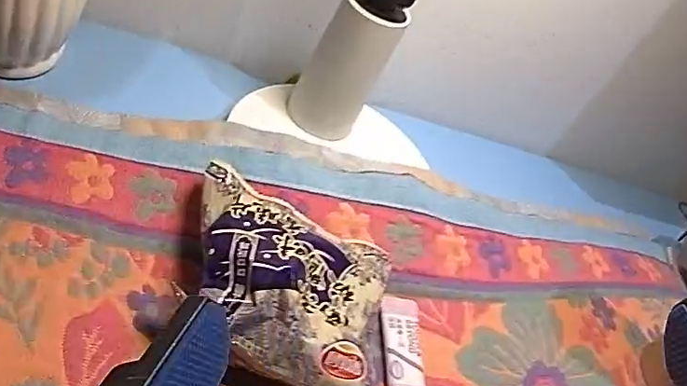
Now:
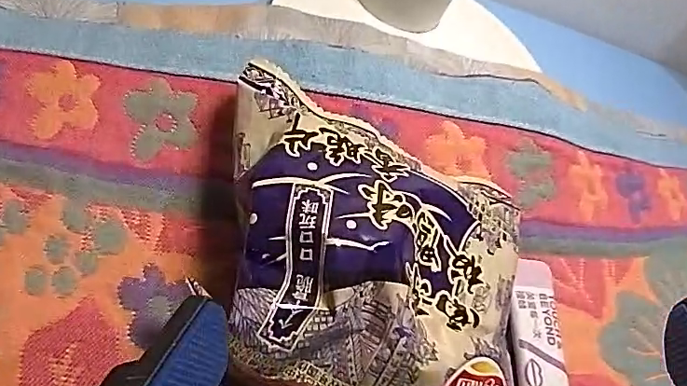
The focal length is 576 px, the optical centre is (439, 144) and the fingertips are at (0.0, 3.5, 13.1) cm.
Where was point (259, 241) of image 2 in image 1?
[214, 264]
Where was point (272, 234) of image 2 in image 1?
[222, 260]
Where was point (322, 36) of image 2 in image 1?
[261, 144]
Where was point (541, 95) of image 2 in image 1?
[414, 185]
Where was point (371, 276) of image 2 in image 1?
[277, 285]
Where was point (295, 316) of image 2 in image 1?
[233, 305]
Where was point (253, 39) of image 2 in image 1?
[213, 145]
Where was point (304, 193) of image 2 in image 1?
[241, 238]
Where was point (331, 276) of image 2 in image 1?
[254, 284]
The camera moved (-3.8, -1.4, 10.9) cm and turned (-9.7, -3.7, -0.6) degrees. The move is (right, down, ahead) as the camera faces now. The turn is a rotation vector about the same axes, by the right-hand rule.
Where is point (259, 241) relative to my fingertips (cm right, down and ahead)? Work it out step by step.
Same point in image 1: (214, 264)
Lens distortion: too large to triangulate
Estimated depth ≈ 14.3 cm
Right of the camera ≈ -4.7 cm
Down from the camera ≈ 2.5 cm
From the fingertips = (right, down, depth) - fingertips = (-4.7, 2.5, 14.3) - (0.0, 3.5, 13.1) = (-4.7, -1.0, 1.2) cm
Between the fingers? no
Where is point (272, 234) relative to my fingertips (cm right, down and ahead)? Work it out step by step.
Same point in image 1: (222, 260)
Lens distortion: too large to triangulate
Estimated depth ≈ 14.4 cm
Right of the camera = (x - centre x) · depth / focal length = (272 - 439) · 14.4 / 576 = -4.2 cm
Down from the camera = (y - centre y) · depth / focal length = (234 - 144) · 14.4 / 576 = 2.2 cm
From the fingertips = (right, down, depth) - fingertips = (-4.2, 2.2, 14.4) - (0.0, 3.5, 13.1) = (-4.2, -1.3, 1.3) cm
Between the fingers? no
